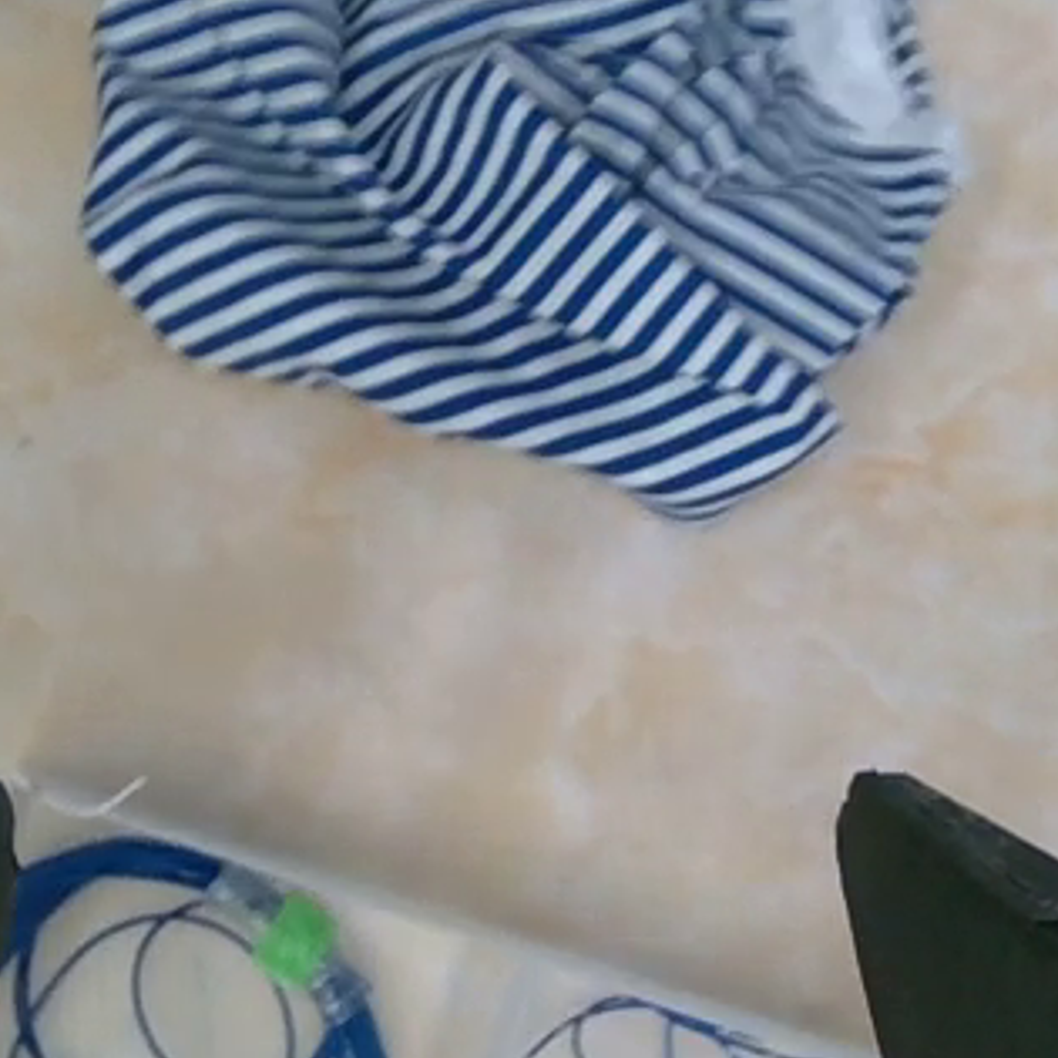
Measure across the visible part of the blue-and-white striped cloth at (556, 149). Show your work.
Actual span: about 22.7 cm
Endpoints: (99, 149), (935, 149)
Apparent span = 935 - 99 = 836 px
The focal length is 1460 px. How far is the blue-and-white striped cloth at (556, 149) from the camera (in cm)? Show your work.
Depth = focal length * actual span / apparent span = 1460 * 22.7 / 836 = 39.6 cm
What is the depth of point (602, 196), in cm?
36.5
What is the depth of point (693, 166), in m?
0.38
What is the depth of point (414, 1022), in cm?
38.4
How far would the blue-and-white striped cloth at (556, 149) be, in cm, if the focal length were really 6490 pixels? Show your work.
Depth = focal length * actual span / apparent span = 6490 * 22.7 / 836 = 176.2 cm
